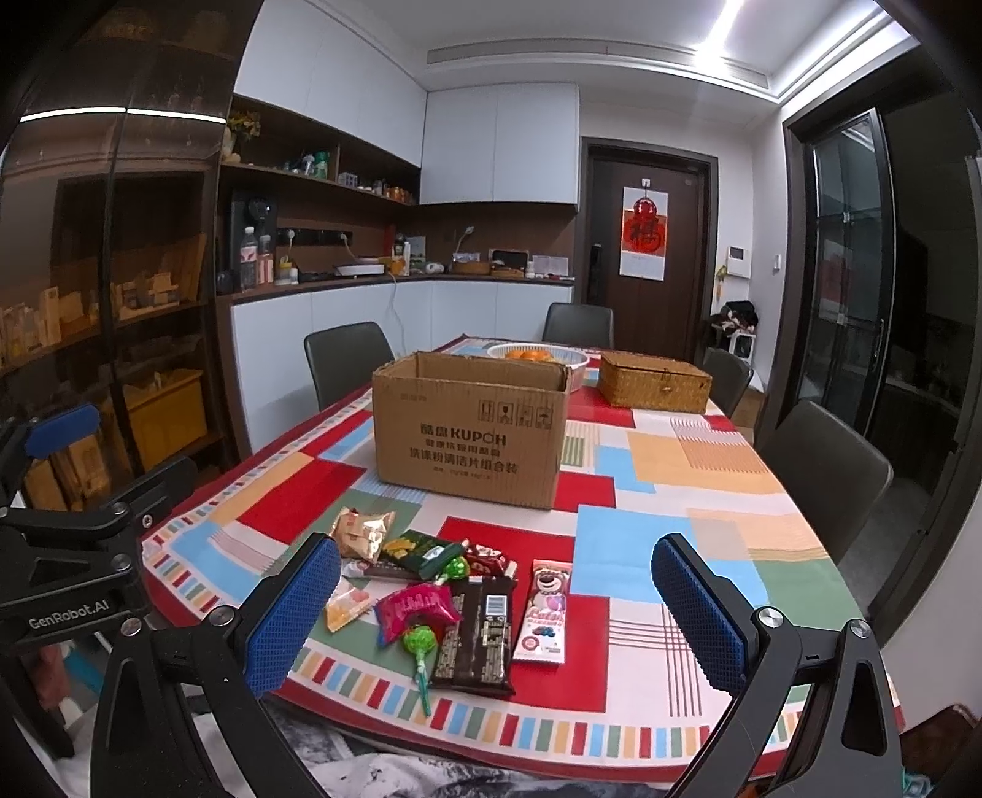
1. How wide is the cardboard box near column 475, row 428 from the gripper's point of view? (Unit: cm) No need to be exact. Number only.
23
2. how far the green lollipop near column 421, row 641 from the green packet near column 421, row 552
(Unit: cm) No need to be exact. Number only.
9
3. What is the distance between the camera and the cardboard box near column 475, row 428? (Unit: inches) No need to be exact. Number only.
17
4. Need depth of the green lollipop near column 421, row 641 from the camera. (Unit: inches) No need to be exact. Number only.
10
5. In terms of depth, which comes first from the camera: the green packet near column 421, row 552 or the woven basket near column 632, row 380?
green packet
